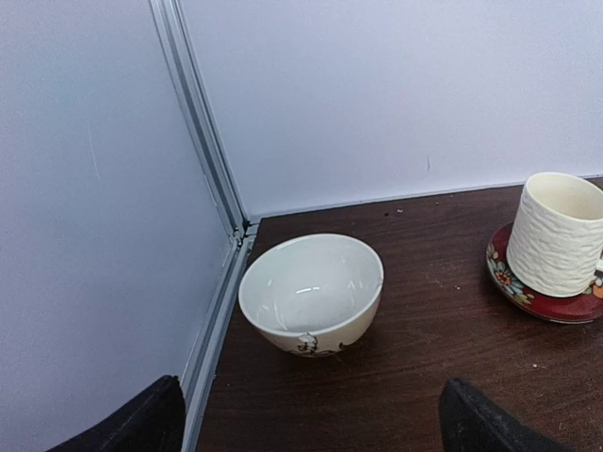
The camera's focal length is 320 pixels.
Input: What's the remaining forward stroke to the cup seen at (556, 242) (inches)?
Output: 5.0
Input: left or right of the jaws: the cup seen at (556, 242)
Output: right
Input: Fingertips to the white bowl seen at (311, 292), what's the distance (inches)?
Output: 7.7
